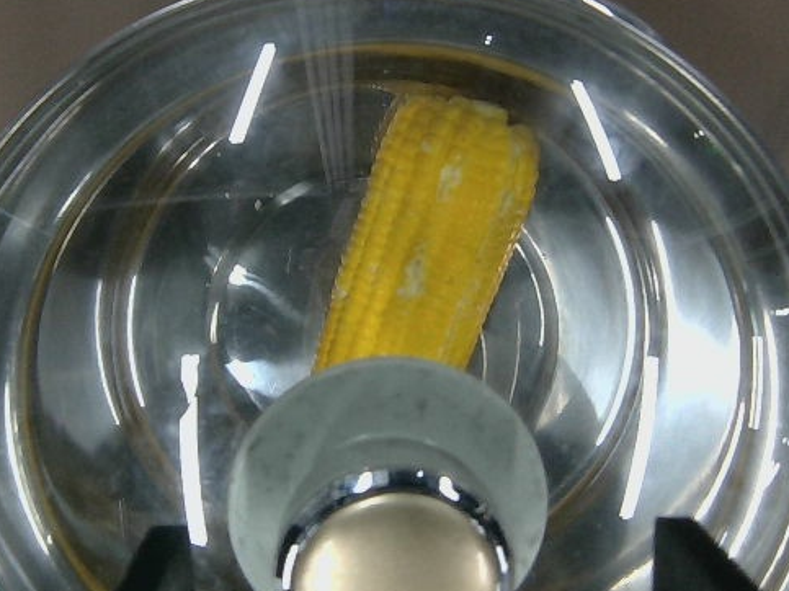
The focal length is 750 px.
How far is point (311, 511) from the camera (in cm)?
13.9
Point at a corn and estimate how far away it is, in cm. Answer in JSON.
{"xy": [430, 247], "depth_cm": 22.7}
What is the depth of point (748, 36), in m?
0.303
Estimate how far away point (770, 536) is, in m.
0.211
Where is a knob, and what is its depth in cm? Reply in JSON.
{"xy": [391, 567], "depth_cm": 13.8}
